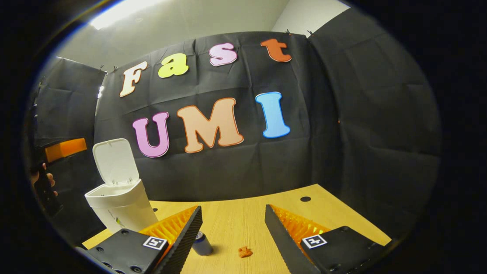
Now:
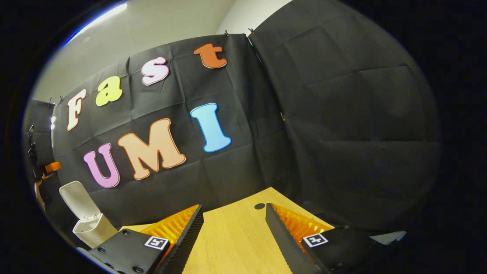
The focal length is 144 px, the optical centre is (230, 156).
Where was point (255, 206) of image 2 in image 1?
[301, 199]
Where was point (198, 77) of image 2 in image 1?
[265, 67]
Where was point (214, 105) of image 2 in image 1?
[279, 94]
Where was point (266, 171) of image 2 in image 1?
[315, 167]
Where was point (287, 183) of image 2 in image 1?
[331, 183]
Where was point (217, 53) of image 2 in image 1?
[282, 48]
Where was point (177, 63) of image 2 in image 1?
[244, 51]
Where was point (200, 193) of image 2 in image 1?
[248, 178]
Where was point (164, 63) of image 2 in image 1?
[232, 49]
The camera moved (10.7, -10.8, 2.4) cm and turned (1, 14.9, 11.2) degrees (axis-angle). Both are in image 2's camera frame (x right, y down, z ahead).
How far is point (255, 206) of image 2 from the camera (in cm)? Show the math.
Match in image 1: (301, 199)
Lens distortion: too large to triangulate
Depth ≈ 77.1 cm
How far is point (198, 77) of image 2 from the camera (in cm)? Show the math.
Match in image 1: (265, 67)
Lens distortion: too large to triangulate
Depth ≈ 83.5 cm
